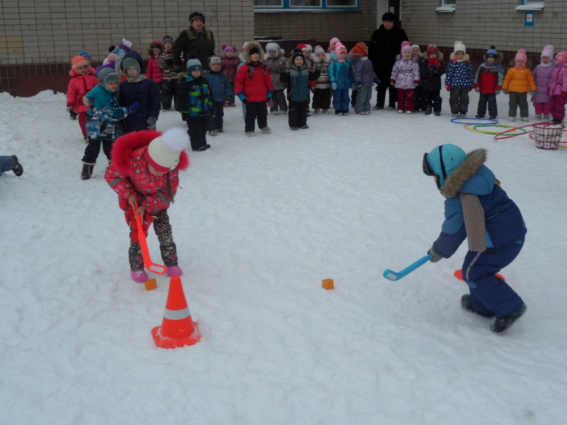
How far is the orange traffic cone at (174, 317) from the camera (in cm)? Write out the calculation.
Edge pixels: (170, 277), (194, 343)
Real size ≈ 38.7 cm
Size in the image = √((194 - 170)² + (343 - 277)²) = 70 px
Focal length ≈ 610 px
Distance from the camera = focal length × real size / size in the image = 610 × 38.7 / 70 = 337.2 cm
